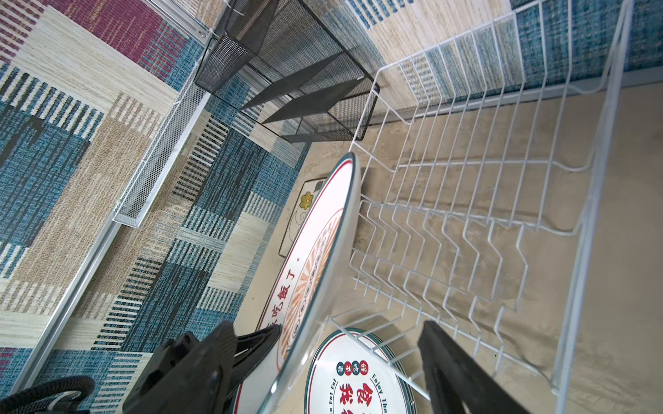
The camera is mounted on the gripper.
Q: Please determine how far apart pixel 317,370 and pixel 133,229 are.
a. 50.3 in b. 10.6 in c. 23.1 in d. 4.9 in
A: c
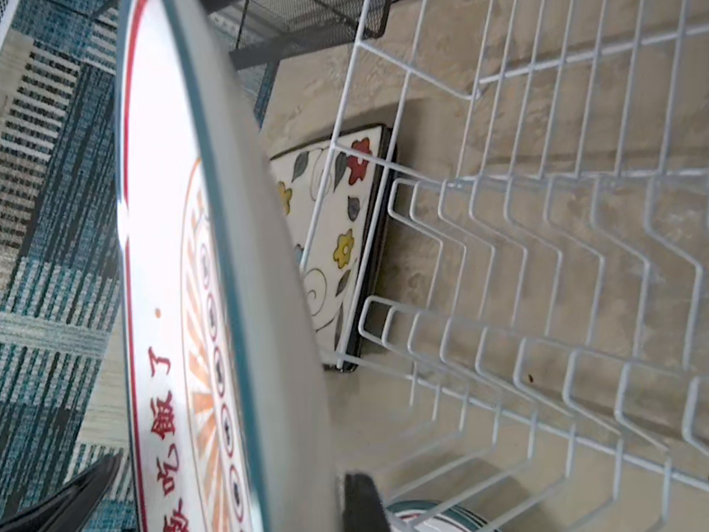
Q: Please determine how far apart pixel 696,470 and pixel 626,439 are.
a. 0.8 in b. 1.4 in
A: b
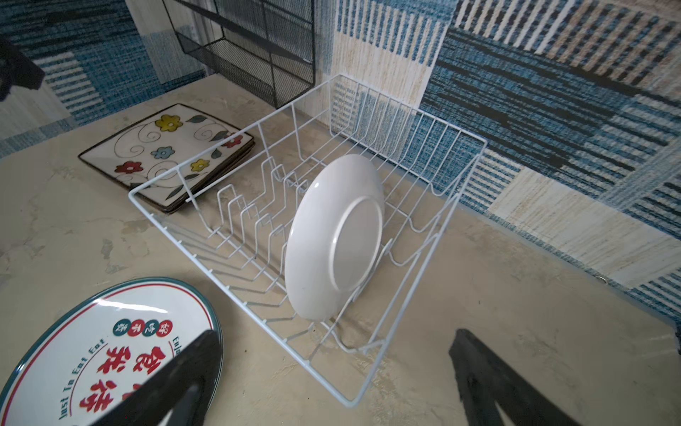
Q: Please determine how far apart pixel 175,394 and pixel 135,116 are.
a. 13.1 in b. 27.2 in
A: b
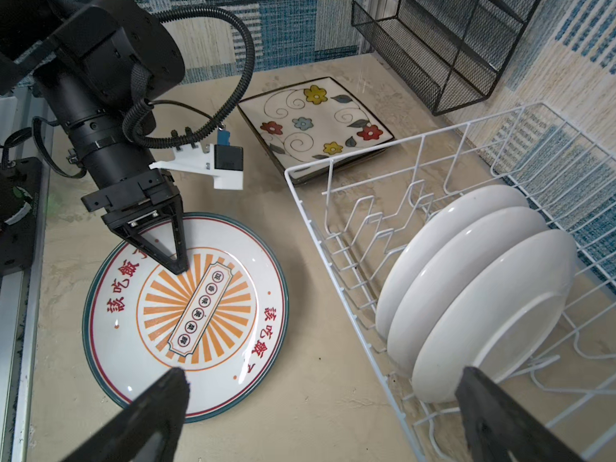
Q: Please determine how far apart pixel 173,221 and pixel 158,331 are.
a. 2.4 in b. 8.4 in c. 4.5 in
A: c
